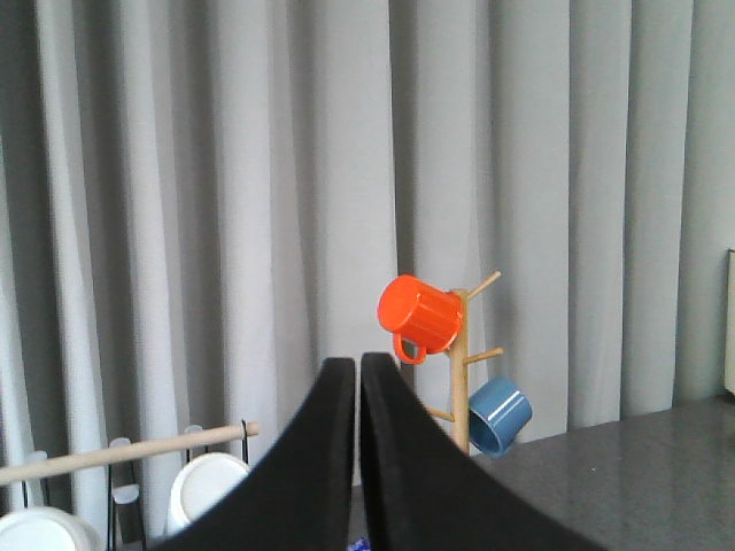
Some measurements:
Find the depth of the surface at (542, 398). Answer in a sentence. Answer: From the lens, the surface at (542, 398) is about 0.929m away.
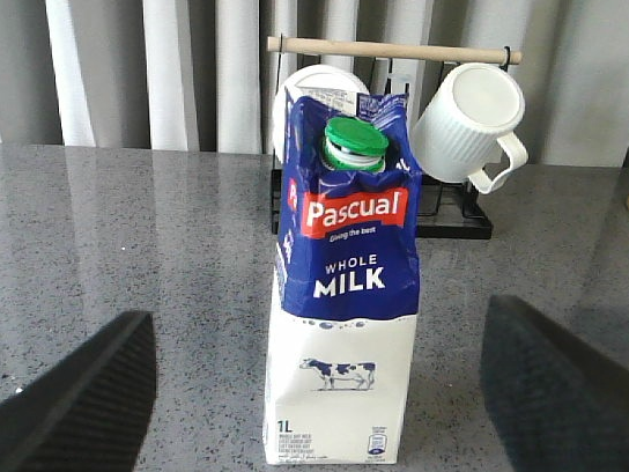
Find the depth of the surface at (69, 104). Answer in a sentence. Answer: From the lens, the surface at (69, 104) is about 0.699m away.
